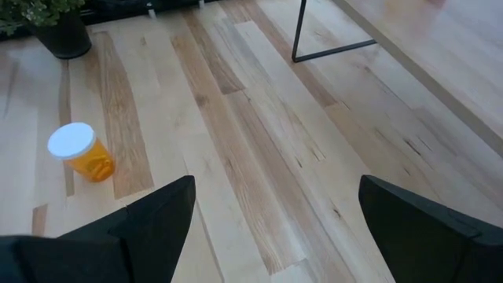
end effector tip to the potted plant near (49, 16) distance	0.423 m
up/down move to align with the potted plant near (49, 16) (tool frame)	up 0.096 m
